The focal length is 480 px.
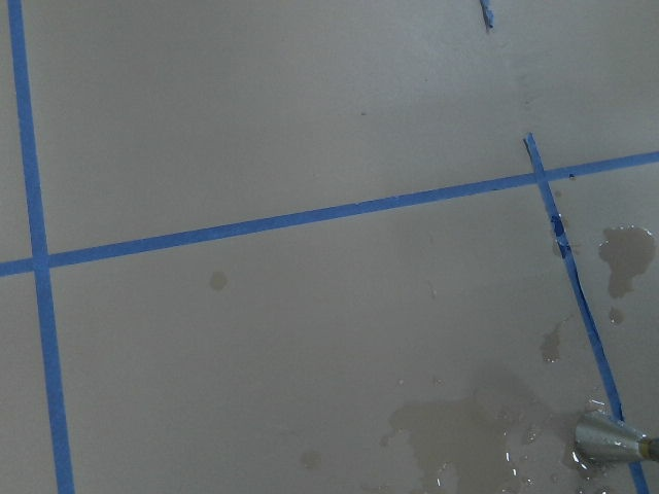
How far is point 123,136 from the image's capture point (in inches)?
14.47

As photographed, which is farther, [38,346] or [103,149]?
[103,149]

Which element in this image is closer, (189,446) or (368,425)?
(189,446)

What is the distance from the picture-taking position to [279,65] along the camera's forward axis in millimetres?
402

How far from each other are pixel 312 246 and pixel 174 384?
0.141m

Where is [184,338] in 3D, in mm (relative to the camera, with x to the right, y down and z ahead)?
(-104, 63, 342)

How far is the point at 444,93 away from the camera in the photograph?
42.1 centimetres

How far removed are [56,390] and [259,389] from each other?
136 mm

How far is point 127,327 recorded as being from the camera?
13.29 inches

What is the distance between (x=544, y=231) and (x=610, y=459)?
18.0 centimetres

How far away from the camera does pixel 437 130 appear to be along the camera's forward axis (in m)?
0.412

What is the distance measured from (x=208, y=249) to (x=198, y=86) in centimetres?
13.5

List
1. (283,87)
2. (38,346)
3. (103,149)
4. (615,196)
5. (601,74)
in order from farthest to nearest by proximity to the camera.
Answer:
(601,74) → (615,196) → (283,87) → (103,149) → (38,346)

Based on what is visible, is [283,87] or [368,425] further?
[283,87]

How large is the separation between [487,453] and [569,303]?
0.140 meters

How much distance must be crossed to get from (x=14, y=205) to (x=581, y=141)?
467mm

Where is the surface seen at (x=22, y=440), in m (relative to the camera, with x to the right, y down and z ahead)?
(-0.202, 0.126, 0.312)

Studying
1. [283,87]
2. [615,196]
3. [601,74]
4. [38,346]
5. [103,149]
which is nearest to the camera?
[38,346]

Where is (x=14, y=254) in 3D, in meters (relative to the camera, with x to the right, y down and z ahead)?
(-0.222, 0.003, 0.337)

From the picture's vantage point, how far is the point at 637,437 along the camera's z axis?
333 millimetres

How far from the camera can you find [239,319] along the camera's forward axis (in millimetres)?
351

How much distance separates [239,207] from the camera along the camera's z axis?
14.55 inches

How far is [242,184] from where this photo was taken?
0.374 meters
